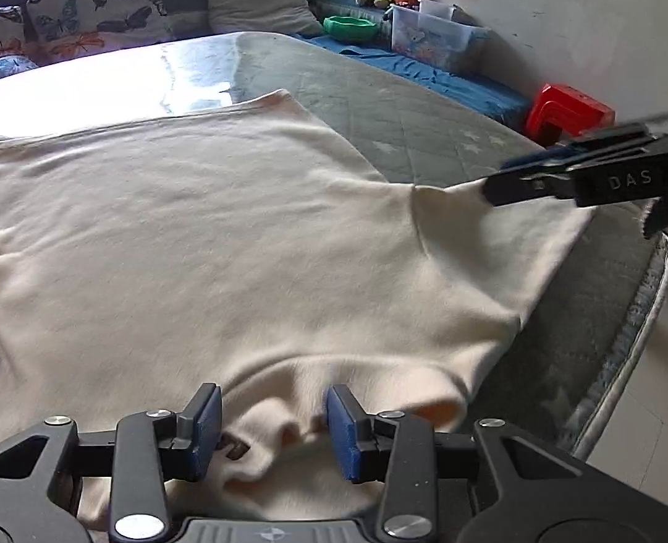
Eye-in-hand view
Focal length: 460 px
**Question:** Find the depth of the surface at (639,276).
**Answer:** Approximately 12.4 inches.

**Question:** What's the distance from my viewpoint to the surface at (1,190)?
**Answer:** Approximately 10.2 inches.

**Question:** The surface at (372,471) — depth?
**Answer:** Approximately 4.1 inches.

